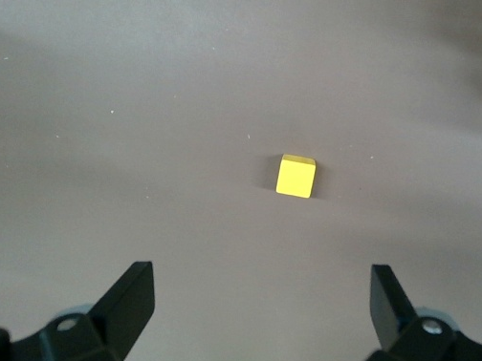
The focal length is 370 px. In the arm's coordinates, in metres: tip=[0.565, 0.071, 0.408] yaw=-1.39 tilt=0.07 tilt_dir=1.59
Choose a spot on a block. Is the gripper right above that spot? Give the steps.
Block: at (296, 176)
Spot straight below the gripper: (300, 149)
Offset right in the image ≈ -0.003 m
Offset up in the image ≈ -0.032 m
Image right, in the arm's axes = (cos(yaw), sin(yaw)) = (cos(-1.39), sin(-1.39)) = (0.180, -0.984)
Image up, in the arm's axes = (-sin(yaw), cos(yaw)) = (0.984, 0.180)
Move = offset right × image right + offset up × image up = -0.003 × (0.180, -0.984) + (-0.032) × (0.984, 0.180) = (-0.032, -0.003) m
New position = tip + move = (0.565, 0.071) + (-0.032, -0.003) = (0.533, 0.068) m
Length of the move = √((-0.032)² + (-0.003)²) = 0.032 m
Lined up (within 0.02 m)? 0.032 ≥ 0.02, so no
